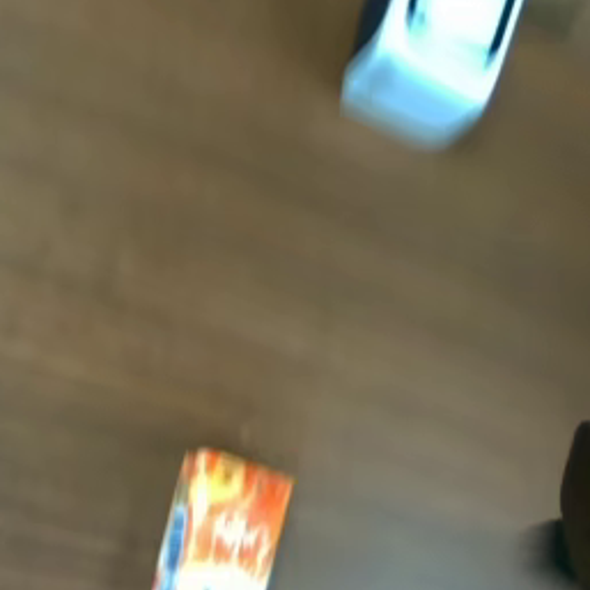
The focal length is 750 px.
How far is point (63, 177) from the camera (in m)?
0.41
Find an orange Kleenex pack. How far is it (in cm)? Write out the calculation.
Location: (233, 494)
Opposite edges: (168, 527), (273, 553)
Apparent size = sqrt((273 - 168)**2 + (553 - 527)**2) = 108 px
Physical size ~ 5.2 cm
Depth = focal length * physical size / apparent size = 750 * 5.2 / 108 = 36.1 cm
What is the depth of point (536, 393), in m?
0.49
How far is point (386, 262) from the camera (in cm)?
47.7
